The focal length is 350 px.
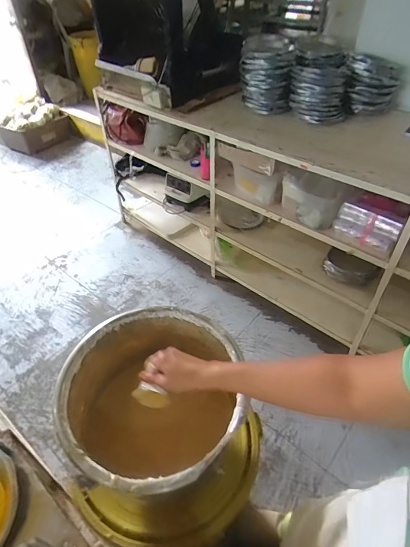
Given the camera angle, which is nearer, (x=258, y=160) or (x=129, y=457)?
(x=129, y=457)

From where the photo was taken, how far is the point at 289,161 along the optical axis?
48.95 inches

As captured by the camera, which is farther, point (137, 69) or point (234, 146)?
point (137, 69)

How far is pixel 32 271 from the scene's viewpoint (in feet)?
7.058

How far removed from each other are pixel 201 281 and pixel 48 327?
836 millimetres

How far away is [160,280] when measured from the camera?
6.645 feet

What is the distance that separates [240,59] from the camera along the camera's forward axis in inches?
63.43

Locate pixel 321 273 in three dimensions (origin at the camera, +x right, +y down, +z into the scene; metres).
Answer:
(0.512, -0.001, 1.536)

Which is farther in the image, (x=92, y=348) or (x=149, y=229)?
(x=149, y=229)

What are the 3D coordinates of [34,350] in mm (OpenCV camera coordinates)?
(-825, 375, 1700)

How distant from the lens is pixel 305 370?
0.471 metres

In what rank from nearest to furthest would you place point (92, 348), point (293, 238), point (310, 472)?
point (92, 348) < point (310, 472) < point (293, 238)

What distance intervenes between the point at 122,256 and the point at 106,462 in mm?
1561

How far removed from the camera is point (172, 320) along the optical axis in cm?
76.7

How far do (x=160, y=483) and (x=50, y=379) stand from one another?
1254mm

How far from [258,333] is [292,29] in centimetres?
179.6

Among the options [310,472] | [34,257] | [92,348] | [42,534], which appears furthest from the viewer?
[34,257]

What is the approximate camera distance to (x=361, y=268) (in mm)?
1358

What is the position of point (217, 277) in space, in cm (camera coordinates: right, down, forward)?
(7.3, 2.4, 198.4)

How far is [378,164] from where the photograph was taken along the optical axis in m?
1.167

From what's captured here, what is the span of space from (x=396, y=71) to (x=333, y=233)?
736 mm

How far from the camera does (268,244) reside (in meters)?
1.610

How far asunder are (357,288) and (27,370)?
4.934 feet
